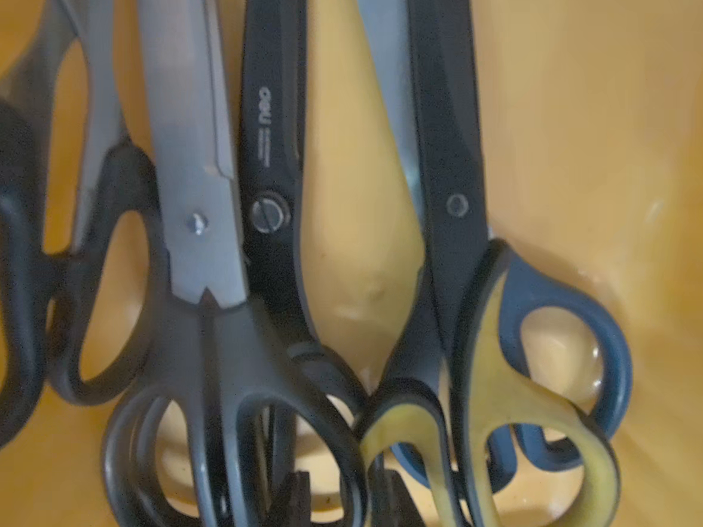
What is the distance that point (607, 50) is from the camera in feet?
0.301

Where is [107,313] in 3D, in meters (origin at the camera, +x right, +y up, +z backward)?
(-0.065, -0.012, -0.106)

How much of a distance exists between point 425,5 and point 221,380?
8.9cm

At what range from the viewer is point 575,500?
0.110 m

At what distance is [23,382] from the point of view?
0.076m

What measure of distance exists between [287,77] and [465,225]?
51 millimetres

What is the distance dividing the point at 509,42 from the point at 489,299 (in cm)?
5.5

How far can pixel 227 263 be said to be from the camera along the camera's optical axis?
0.089 meters

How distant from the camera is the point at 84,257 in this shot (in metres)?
0.082

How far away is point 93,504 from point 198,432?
0.135 ft

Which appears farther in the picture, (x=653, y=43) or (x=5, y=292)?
(x=653, y=43)

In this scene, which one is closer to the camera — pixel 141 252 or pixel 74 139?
pixel 74 139

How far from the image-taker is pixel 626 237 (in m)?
0.110

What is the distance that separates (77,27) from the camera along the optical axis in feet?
0.245

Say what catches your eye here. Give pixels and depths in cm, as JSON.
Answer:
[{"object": "handle", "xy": [232, 362], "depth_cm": 9.2}]

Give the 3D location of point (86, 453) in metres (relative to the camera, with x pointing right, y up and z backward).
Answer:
(-0.068, -0.045, -0.104)

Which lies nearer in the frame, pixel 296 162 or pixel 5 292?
pixel 5 292

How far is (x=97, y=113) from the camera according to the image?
80 mm
